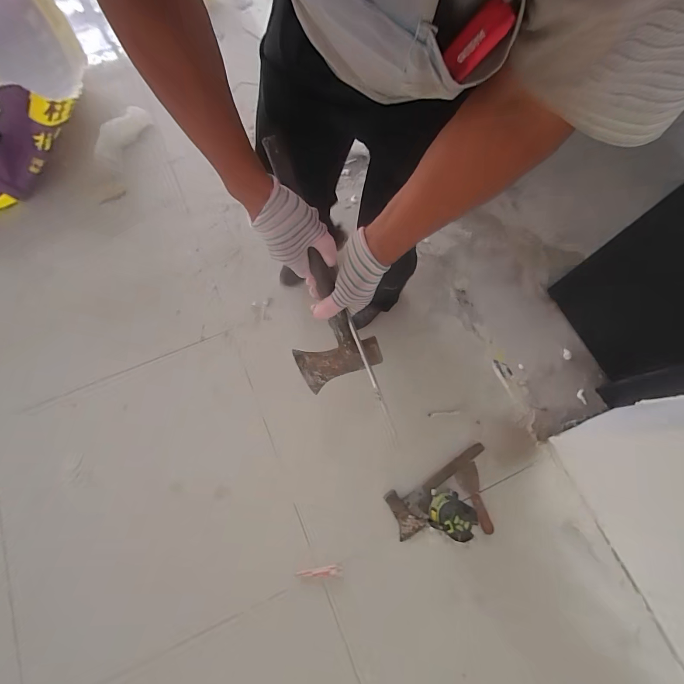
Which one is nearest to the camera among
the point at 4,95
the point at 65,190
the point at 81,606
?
the point at 81,606

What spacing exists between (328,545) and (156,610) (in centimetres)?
50.1

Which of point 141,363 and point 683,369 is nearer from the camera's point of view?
point 683,369

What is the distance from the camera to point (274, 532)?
0.993m

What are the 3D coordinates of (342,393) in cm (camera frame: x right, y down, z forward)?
(0.2, 17.9, 119.7)

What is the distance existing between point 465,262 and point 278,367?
31.26 inches

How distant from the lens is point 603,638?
0.953 meters

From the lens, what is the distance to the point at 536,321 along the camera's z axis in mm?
1216

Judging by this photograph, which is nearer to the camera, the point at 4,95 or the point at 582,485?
the point at 582,485

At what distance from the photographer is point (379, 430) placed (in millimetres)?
1135

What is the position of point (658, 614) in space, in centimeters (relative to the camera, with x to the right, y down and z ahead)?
(84.5, 72.8, 92.5)

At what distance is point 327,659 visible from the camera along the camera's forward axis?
36.86 inches

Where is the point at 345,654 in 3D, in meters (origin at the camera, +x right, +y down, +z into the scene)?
(0.010, 0.825, 0.916)

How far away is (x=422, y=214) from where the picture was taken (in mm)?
406

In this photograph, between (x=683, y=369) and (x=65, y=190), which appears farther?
(x=65, y=190)

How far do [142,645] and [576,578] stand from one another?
1268mm

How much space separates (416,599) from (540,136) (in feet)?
3.698

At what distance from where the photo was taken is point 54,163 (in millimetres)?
1416

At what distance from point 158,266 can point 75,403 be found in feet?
1.791

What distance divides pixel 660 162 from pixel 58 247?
208.1 cm

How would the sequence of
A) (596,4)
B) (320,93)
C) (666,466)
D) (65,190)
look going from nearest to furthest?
(596,4), (320,93), (666,466), (65,190)

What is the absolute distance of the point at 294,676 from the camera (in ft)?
3.389

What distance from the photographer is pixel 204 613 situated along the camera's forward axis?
0.948m
